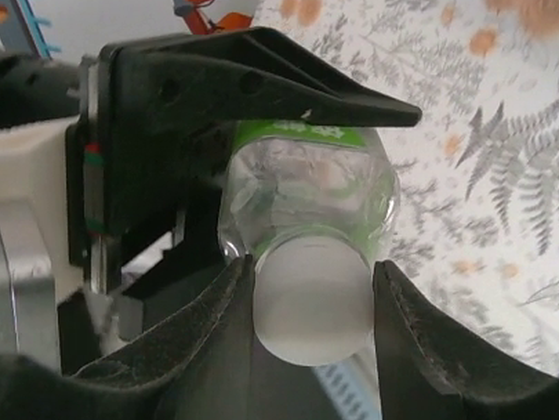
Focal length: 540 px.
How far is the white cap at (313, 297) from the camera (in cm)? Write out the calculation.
Real size ~ 3.5 cm
Edge pixels: (313, 236), (313, 366)
Size in the image = 366 - 236 = 130 px
Depth = focal length * real size / size in the image = 540 * 3.5 / 130 = 14.5 cm
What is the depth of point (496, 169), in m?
0.400
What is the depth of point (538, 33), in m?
0.379
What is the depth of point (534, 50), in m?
0.381
